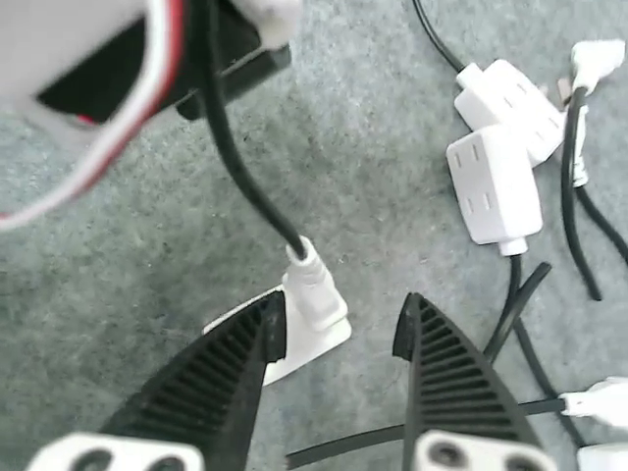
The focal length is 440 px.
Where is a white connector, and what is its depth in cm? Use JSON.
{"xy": [489, 166], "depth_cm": 18.8}
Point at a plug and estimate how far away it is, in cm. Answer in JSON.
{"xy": [596, 59], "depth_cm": 22.9}
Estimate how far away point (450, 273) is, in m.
0.206
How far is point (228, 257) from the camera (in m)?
0.179
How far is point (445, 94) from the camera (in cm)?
22.1
